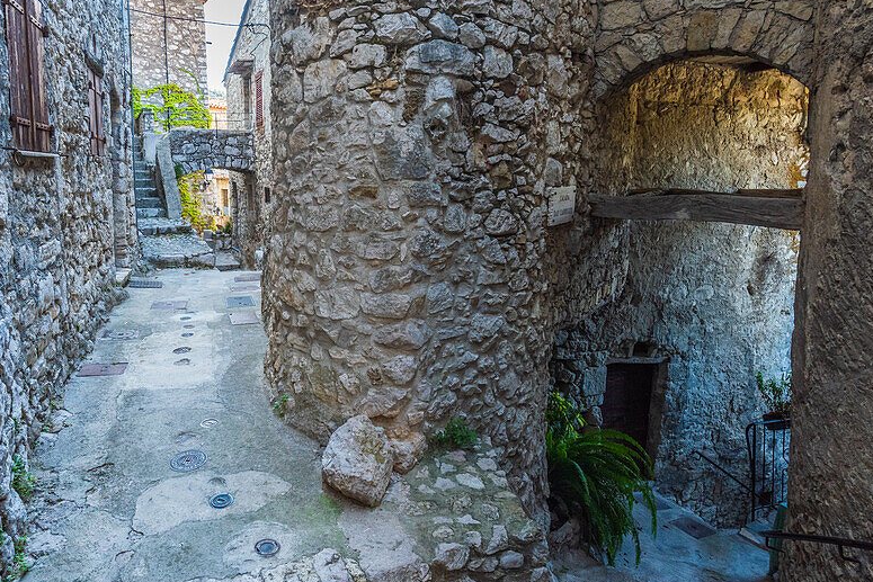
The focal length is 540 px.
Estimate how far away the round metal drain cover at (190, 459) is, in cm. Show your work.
Opposite edges: (169, 466), (206, 456)
Real size ≈ 23.2 cm
Size in the image = √((206 - 169)² + (466 - 456)²) = 38 px
Depth = focal length · real size / size in the image = 540 · 23.2 / 38 = 329.7 cm
